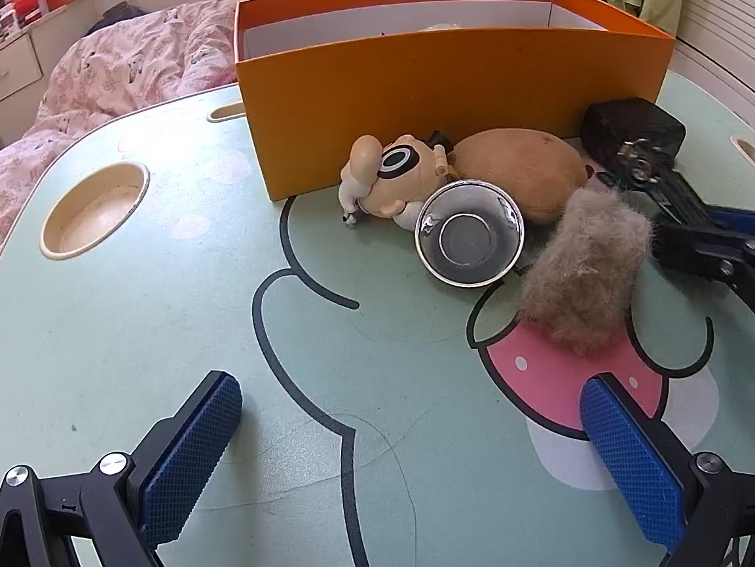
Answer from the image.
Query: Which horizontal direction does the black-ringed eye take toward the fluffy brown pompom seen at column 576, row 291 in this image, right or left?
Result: right
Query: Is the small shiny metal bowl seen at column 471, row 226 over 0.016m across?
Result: yep
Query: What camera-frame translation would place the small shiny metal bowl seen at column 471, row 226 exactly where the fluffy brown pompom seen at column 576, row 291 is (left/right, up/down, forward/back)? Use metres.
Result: right by 0.029; down by 0.021; back by 0.023
